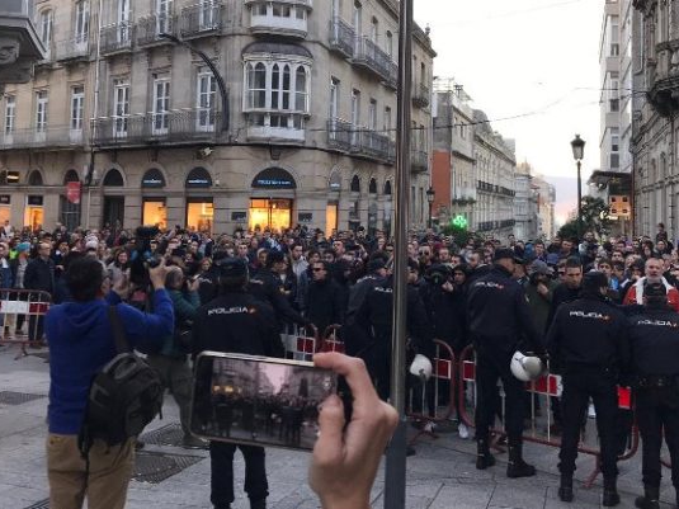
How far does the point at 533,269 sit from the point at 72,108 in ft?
97.3

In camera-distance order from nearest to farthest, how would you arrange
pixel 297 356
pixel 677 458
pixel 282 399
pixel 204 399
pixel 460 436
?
pixel 282 399, pixel 204 399, pixel 677 458, pixel 460 436, pixel 297 356

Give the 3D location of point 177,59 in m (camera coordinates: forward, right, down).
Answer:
(28.36, -7.07, -8.57)

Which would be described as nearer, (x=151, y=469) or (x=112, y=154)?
(x=151, y=469)

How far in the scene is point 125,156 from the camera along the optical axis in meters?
30.0

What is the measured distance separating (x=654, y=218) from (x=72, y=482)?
22.3m

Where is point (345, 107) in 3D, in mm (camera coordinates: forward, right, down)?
(30402, 334, -7084)

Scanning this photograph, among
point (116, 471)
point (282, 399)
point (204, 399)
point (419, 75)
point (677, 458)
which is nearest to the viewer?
point (282, 399)

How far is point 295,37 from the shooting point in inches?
1054

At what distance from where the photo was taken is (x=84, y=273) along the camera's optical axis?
3.88 meters

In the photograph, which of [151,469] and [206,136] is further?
[206,136]

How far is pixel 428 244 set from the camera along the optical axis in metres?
14.4

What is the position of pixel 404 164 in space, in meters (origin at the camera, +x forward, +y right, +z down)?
(4.35, 0.45, -0.63)

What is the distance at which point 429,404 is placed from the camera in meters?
8.01

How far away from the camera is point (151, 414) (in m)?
3.53

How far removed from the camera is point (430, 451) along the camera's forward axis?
6.94 m

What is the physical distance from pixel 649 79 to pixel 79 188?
2488 centimetres

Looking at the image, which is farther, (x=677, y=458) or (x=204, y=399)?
(x=677, y=458)

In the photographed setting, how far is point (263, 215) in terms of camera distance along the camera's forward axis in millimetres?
27471

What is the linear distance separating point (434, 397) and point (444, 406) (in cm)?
85

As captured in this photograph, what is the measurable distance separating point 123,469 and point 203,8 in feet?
87.3

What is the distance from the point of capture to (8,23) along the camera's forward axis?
39.2 ft

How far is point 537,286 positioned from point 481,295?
2348mm
